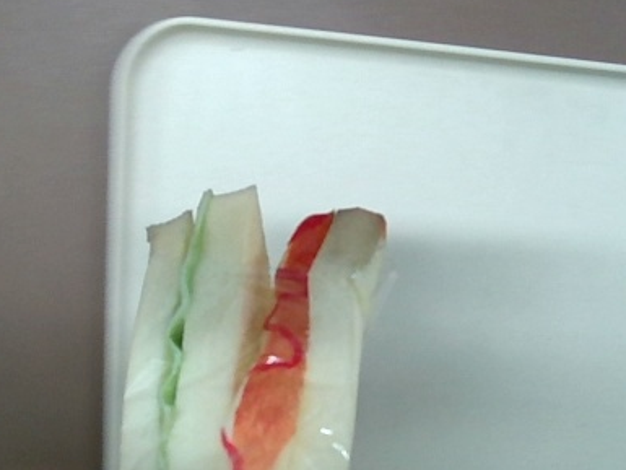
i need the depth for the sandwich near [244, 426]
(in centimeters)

approximately 10.1 centimeters

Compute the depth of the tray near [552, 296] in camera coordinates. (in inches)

approximately 12.9 inches

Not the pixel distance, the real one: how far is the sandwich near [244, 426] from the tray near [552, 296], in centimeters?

approximately 26.3 centimeters

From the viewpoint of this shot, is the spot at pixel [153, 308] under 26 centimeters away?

yes

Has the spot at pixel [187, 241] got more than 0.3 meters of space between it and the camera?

no

